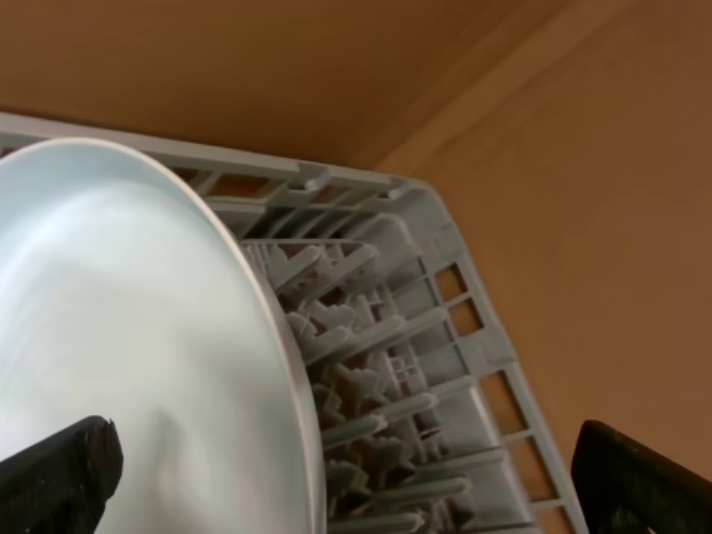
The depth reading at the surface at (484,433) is 381 millimetres.
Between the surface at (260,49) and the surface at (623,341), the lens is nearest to the surface at (260,49).
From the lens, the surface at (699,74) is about 303 millimetres away.
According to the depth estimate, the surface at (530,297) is 376 millimetres from the camera.
